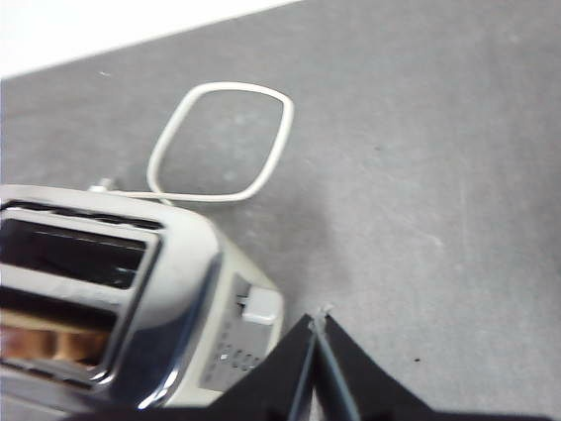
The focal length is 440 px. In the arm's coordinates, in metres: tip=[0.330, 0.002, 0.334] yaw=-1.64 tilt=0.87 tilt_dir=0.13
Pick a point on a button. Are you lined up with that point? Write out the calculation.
Button: at (259, 305)
Going straight down, the gripper lands at: (396, 420)
Offset right in the image ≈ -0.088 m
Offset up in the image ≈ 0.068 m
Image right, in the arm's axes = (cos(yaw), sin(yaw)) = (cos(-1.64), sin(-1.64)) = (-0.069, -0.998)
Image up, in the arm's axes = (-sin(yaw), cos(yaw)) = (0.998, -0.069)
Move = offset right × image right + offset up × image up = -0.088 × (-0.069, -0.998) + 0.068 × (0.998, -0.069) = (0.074, 0.083) m
Goal = tip + move = (0.330, 0.002) + (0.074, 0.083) = (0.404, 0.085) m
Distance to move = √(0.074² + 0.083²) = 0.111 m
Lined up (within 0.02 m)? 0.111 ≥ 0.02, so no
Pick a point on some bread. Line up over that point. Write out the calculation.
Bread: at (49, 345)
Going straight down, the gripper lands at: (396, 420)
Offset right in the image ≈ -0.197 m
Offset up in the image ≈ 0.026 m
Image right, in the arm's axes = (cos(yaw), sin(yaw)) = (cos(-1.64), sin(-1.64)) = (-0.069, -0.998)
Image up, in the arm's axes = (-sin(yaw), cos(yaw)) = (0.998, -0.069)
Move = offset right × image right + offset up × image up = -0.197 × (-0.069, -0.998) + 0.026 × (0.998, -0.069) = (0.040, 0.195) m
Goal = tip + move = (0.330, 0.002) + (0.040, 0.195) = (0.370, 0.197) m
Distance to move = √(0.040² + 0.195²) = 0.199 m
Already lined up (within 0.02 m)? 0.199 ≥ 0.02, so no
